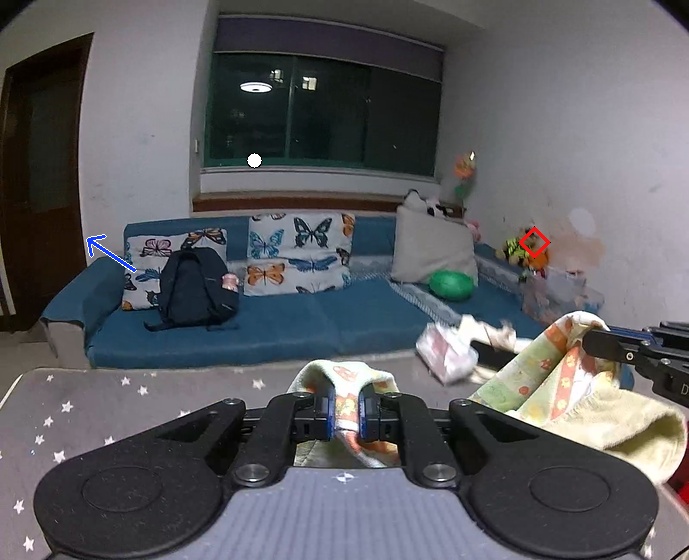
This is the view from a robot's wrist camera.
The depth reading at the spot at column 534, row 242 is 1.74 meters.
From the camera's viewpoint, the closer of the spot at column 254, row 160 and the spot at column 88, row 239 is the spot at column 88, row 239.
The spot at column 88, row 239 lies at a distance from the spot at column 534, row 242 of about 2.85 meters.
